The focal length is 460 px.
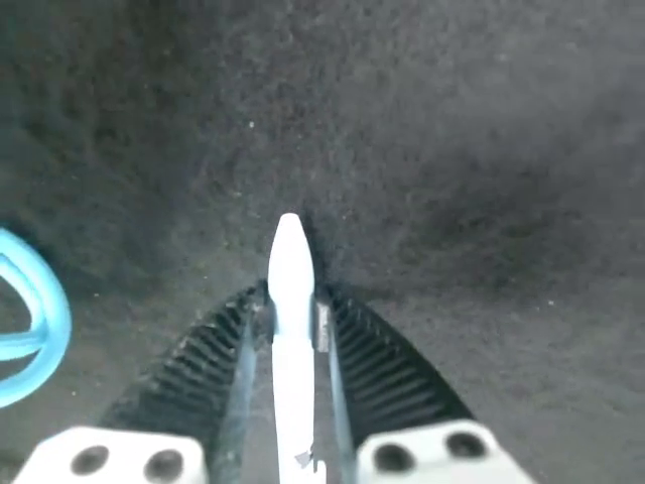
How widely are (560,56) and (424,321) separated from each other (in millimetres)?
76

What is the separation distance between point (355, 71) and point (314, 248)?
0.156ft

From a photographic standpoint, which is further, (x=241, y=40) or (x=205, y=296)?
(x=205, y=296)

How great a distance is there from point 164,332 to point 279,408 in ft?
0.152

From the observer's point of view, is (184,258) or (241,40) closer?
(241,40)

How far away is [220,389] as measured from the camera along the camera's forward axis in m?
0.092

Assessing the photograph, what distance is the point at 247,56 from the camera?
94 mm

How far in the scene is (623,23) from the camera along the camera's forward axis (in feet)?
0.268

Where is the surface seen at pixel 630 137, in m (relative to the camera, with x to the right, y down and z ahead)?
(0.065, -0.021, 0.094)

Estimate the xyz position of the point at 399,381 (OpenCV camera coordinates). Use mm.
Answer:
(17, 29, 94)

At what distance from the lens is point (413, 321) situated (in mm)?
134

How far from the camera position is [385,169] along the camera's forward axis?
0.106m

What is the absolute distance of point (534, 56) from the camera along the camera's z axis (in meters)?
0.087

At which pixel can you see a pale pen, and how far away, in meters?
(293,334), 0.129 meters

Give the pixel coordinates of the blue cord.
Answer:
(50, 312)

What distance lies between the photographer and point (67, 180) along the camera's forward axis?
0.119 m

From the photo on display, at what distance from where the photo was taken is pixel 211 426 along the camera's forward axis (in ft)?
0.272

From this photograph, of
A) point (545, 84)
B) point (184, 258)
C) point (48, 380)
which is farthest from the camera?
point (48, 380)
